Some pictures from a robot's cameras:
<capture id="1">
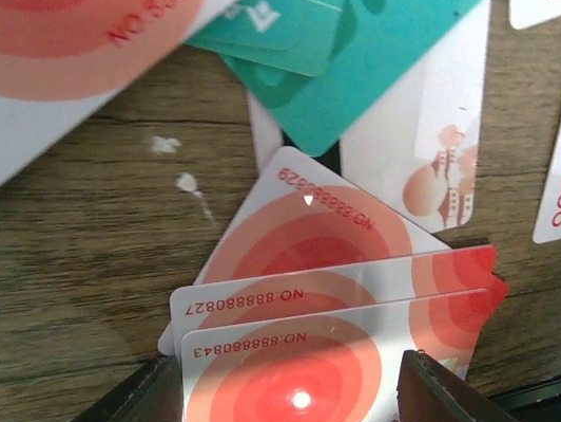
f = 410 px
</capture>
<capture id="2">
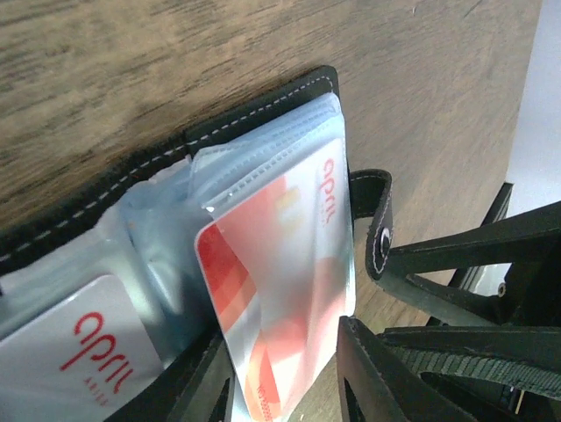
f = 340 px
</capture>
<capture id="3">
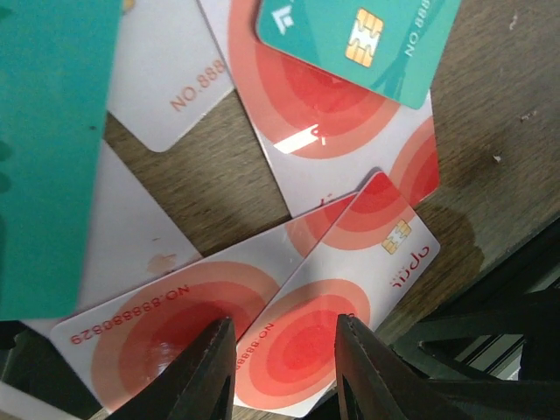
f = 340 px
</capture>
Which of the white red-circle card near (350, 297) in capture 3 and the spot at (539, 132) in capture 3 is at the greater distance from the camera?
the spot at (539, 132) in capture 3
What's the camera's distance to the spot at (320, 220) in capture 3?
9.8 cm
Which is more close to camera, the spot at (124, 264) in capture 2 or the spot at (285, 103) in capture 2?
the spot at (124, 264) in capture 2
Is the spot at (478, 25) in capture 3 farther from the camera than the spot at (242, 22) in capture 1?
yes
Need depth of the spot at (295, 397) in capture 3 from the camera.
12.4 cm
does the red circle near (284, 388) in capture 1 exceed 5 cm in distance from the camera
yes
